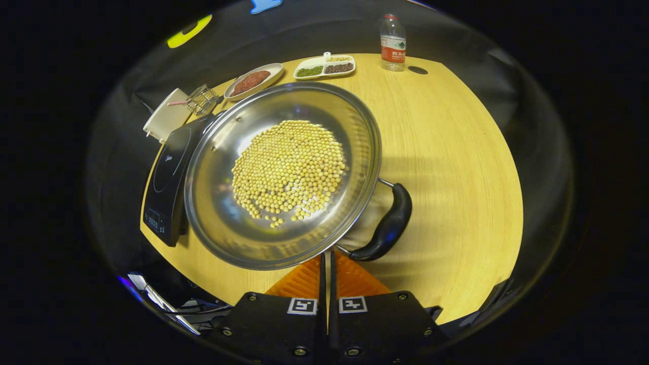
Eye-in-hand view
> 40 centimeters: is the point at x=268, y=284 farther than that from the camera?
no
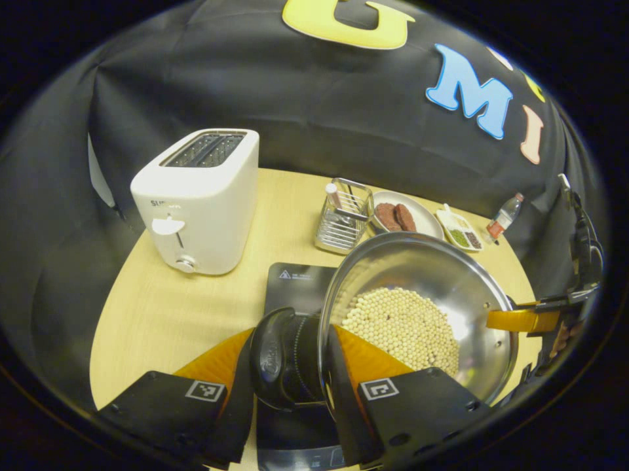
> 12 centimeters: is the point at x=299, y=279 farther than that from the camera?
yes
